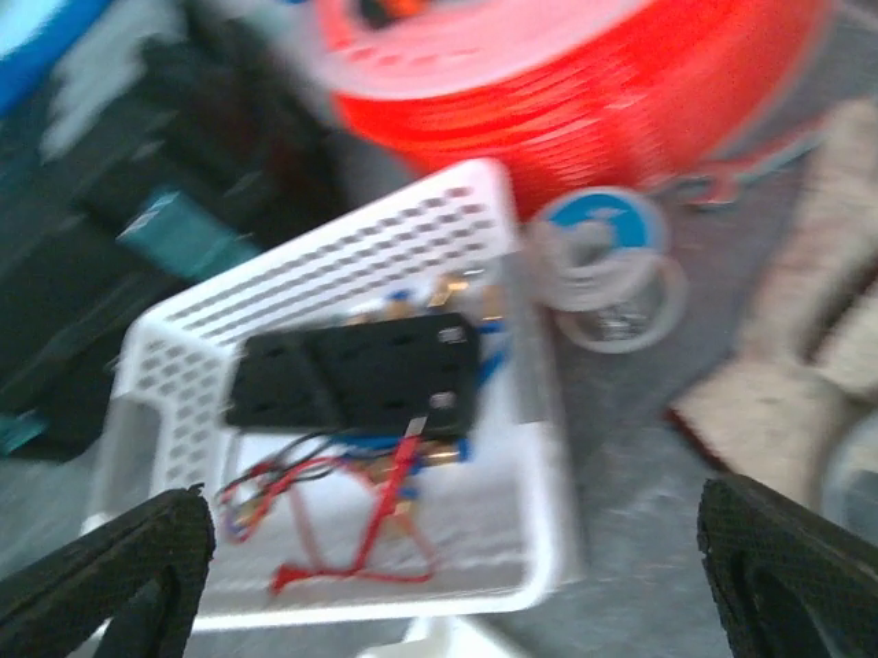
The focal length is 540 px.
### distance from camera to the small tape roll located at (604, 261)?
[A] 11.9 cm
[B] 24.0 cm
B

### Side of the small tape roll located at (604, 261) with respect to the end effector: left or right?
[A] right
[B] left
A

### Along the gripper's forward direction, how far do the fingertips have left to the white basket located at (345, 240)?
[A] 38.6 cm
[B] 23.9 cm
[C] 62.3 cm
B

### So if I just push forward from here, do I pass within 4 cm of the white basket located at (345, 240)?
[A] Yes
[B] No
B

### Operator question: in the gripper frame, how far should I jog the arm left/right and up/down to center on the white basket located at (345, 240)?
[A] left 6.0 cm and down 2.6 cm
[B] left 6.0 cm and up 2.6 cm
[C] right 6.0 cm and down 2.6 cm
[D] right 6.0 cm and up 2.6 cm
A

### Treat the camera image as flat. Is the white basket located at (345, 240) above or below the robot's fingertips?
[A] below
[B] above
B

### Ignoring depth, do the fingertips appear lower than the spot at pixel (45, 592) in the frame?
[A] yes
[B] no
B

